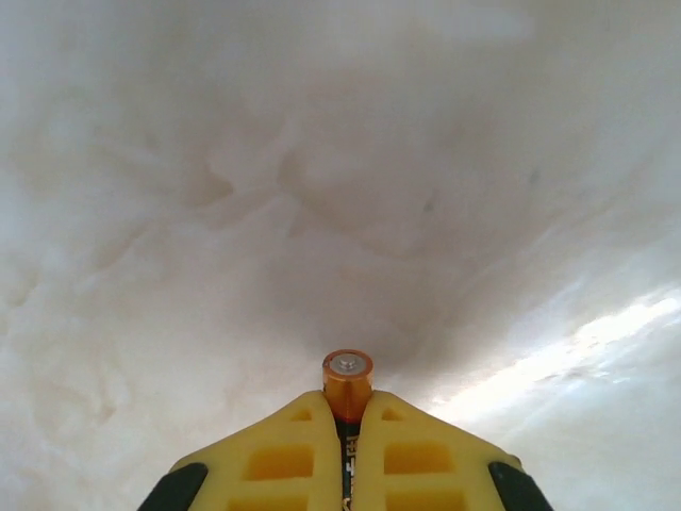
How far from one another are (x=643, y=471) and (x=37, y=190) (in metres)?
0.17

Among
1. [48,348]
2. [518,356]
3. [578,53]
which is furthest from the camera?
[48,348]

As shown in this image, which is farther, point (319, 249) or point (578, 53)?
point (319, 249)

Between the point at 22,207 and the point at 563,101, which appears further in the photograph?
the point at 22,207

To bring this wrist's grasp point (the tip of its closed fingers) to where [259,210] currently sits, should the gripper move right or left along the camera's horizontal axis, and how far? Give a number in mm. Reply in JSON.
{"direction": "left", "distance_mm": 20}

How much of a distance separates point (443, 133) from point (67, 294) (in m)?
0.11

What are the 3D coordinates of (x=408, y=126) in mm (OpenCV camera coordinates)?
(14, -28, 87)

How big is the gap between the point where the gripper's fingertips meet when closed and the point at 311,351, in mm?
21

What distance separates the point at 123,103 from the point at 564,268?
108 mm

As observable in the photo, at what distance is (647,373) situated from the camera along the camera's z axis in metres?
0.09

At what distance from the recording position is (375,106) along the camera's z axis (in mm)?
87

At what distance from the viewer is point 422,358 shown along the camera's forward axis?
10.3 centimetres

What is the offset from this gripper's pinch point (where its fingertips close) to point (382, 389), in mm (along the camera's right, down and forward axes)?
(10, -2, 15)

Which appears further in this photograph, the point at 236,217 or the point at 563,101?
the point at 236,217

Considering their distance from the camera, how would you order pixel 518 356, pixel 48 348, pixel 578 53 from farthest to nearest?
1. pixel 48 348
2. pixel 518 356
3. pixel 578 53

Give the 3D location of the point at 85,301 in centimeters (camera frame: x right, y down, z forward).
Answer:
(-7.5, 1.2, 12.2)

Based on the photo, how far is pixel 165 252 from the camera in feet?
0.36

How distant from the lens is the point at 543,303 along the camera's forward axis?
3.62 inches

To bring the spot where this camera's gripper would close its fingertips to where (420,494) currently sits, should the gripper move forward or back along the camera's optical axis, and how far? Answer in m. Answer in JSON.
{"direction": "back", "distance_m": 0.036}

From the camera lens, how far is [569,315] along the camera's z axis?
0.09 metres

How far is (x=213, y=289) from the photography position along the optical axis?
0.362 feet

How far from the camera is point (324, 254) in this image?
10.0cm

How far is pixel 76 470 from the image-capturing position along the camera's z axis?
0.15 m

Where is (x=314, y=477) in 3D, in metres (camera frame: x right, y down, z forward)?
(-0.004, 0.032, 0.061)

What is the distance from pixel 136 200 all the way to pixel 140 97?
0.03 meters

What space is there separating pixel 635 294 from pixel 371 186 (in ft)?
0.20
